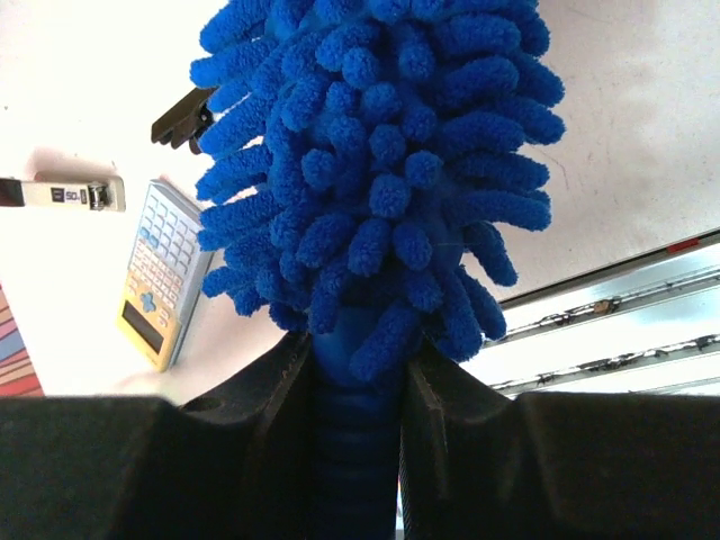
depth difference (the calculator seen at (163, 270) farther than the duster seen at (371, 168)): 28cm
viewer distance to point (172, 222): 36cm
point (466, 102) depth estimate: 10cm
